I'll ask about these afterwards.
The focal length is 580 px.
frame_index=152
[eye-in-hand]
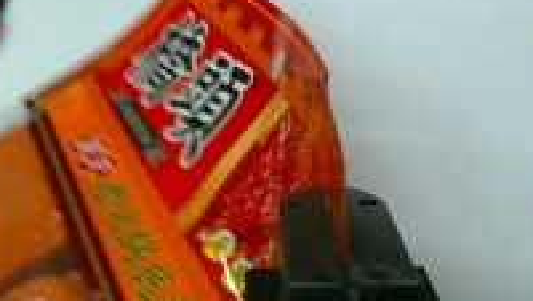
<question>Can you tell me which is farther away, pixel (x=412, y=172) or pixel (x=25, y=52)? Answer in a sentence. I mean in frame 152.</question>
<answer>Depth comparison of pixel (x=412, y=172) and pixel (x=25, y=52): the farther is pixel (x=25, y=52).</answer>
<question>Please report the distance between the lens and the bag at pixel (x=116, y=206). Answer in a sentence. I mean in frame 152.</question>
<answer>The z-distance from the camera to the bag at pixel (x=116, y=206) is 165 mm.</answer>
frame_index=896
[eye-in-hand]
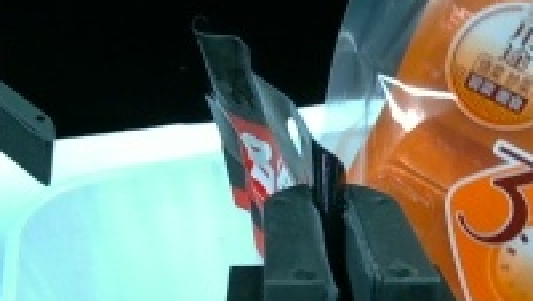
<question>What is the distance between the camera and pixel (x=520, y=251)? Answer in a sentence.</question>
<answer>Along the camera's viewing axis, pixel (x=520, y=251) is 163 mm out.</answer>
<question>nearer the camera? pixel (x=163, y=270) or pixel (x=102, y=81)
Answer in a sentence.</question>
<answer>Of pixel (x=163, y=270) and pixel (x=102, y=81), nearest the camera position is pixel (x=163, y=270).</answer>
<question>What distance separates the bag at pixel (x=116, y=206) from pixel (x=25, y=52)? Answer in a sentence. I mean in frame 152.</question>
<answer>The distance separating the bag at pixel (x=116, y=206) and pixel (x=25, y=52) is roughly 139 mm.</answer>
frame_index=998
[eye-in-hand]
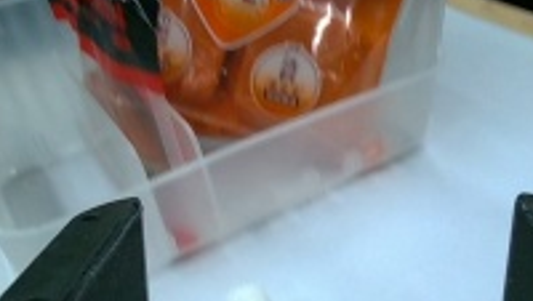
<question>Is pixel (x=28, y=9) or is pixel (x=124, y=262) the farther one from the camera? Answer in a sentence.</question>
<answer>Between pixel (x=28, y=9) and pixel (x=124, y=262), the more distant from the lens is pixel (x=28, y=9).</answer>
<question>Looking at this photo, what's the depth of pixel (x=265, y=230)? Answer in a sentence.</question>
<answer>The camera is separated from pixel (x=265, y=230) by 271 mm.</answer>
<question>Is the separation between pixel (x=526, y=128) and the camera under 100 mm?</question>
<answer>no</answer>
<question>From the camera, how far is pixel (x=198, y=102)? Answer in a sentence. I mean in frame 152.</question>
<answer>Looking through the camera, pixel (x=198, y=102) is about 185 mm away.</answer>
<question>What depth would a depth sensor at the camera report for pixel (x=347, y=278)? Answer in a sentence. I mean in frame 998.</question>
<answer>The picture puts pixel (x=347, y=278) at a depth of 241 mm.</answer>
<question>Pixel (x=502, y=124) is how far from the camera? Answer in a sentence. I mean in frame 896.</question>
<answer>Along the camera's viewing axis, pixel (x=502, y=124) is 165 mm out.</answer>
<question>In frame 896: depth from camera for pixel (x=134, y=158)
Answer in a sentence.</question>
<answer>The estimated depth of pixel (x=134, y=158) from the camera is 353 mm.</answer>
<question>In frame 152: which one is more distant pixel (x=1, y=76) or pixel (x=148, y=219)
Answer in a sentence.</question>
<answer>Between pixel (x=148, y=219) and pixel (x=1, y=76), the one that lies farther from the camera is pixel (x=1, y=76).</answer>
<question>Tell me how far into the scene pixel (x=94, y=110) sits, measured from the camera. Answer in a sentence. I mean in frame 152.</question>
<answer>The estimated depth of pixel (x=94, y=110) from the camera is 198 mm.</answer>
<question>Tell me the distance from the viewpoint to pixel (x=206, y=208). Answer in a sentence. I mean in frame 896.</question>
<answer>The depth of pixel (x=206, y=208) is 209 mm.</answer>
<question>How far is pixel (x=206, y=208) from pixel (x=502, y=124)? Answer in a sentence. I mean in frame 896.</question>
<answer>Pixel (x=206, y=208) and pixel (x=502, y=124) are 103 mm apart.</answer>
